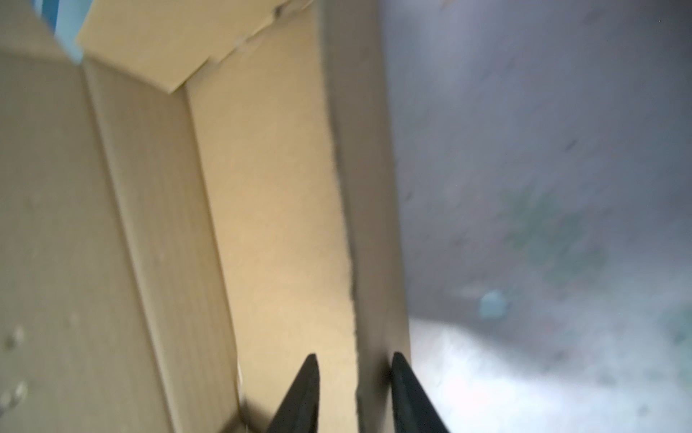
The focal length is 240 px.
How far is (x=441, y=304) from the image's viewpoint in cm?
10.6

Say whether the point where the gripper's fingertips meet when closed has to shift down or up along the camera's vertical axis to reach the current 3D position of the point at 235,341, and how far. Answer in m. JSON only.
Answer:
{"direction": "down", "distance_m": 0.038}

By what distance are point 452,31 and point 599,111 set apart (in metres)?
0.051

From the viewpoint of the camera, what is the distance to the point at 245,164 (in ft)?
0.498

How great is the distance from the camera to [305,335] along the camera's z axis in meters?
0.153

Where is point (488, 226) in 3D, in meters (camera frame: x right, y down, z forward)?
(0.051, 0.000, 0.091)

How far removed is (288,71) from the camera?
0.122 metres

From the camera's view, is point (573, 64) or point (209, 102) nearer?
point (573, 64)

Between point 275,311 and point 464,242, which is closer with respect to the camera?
point 464,242

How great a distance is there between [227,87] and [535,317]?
18.8 centimetres

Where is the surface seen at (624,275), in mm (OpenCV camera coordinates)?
(83, 14, 74)

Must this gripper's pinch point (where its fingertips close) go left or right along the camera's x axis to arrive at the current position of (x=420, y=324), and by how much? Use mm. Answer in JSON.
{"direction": "right", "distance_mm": 33}

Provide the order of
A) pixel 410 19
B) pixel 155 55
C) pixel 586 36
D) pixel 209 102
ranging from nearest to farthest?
1. pixel 586 36
2. pixel 410 19
3. pixel 155 55
4. pixel 209 102

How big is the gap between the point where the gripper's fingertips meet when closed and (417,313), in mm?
38

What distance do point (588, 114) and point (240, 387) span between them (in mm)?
267

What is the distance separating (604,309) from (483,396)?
55 mm

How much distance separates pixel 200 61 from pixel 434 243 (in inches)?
6.30

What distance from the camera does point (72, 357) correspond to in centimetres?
12.6

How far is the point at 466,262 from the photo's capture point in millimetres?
97

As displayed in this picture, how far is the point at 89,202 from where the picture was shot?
0.131m

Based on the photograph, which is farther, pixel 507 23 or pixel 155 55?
pixel 155 55

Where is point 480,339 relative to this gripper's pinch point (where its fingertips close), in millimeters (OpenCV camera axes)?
(53, -8, 5)

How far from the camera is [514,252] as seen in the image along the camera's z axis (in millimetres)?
88

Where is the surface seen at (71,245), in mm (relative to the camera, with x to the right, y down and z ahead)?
(-146, 9, 127)

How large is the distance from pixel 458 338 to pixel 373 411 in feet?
0.157

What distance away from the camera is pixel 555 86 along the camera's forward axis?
7.5 cm

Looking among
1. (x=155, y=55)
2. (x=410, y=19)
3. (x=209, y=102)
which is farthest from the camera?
(x=209, y=102)
